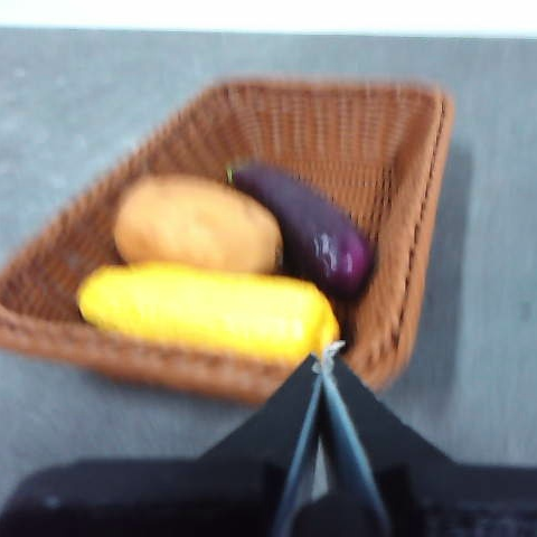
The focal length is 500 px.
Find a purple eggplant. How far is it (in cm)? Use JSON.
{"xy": [310, 226], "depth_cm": 27.1}
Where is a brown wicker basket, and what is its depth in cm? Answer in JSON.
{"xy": [405, 145], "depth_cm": 38.3}
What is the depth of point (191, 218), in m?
0.252
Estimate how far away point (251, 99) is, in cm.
40.4
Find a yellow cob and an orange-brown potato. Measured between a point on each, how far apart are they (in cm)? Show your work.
Yellow cob: at (203, 312), depth ~ 22.3 cm
Orange-brown potato: at (196, 224), depth ~ 25.1 cm
Offset in the image plane ~ 4.3 cm
Depth offset = 25.1 - 22.3 = 2.8 cm
Distance = sqrt(offset in the image plane**2 + depth offset**2) = sqrt(4.3**2 + 2.8**2) = 5.1 cm
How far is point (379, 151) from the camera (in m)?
0.397
